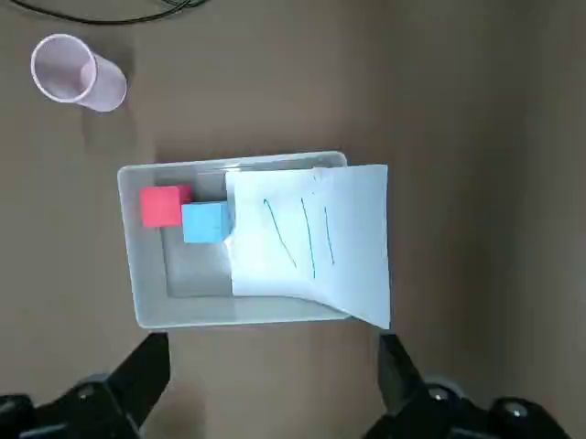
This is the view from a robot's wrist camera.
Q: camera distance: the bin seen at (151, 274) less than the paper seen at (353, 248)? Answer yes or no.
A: no
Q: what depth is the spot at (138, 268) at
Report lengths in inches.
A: approximately 20.8 inches
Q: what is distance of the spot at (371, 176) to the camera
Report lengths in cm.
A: approximately 44.0 centimetres
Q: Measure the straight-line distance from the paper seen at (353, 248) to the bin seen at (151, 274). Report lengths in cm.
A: approximately 32.1 centimetres
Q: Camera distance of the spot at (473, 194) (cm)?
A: approximately 58.8 centimetres
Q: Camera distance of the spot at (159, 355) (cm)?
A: approximately 13.3 centimetres
